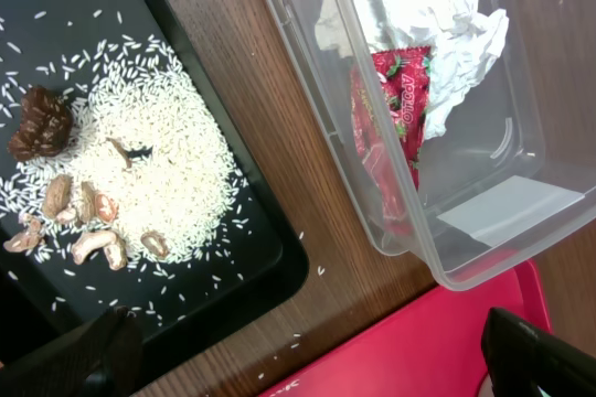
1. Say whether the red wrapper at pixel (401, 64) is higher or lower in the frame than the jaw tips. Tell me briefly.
The red wrapper at pixel (401, 64) is higher in the frame.
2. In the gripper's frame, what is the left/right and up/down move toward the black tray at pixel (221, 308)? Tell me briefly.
It's 7.0 centimeters left and 12.3 centimeters down.
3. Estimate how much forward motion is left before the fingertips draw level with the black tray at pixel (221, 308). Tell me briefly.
That'd be 13.8 centimeters.
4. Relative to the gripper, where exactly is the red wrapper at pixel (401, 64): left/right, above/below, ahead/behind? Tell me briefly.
6.3 centimeters right, 4.7 centimeters up and 19.8 centimeters forward, gripper frame.
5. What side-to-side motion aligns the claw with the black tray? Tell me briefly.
It's 7.0 centimeters left.
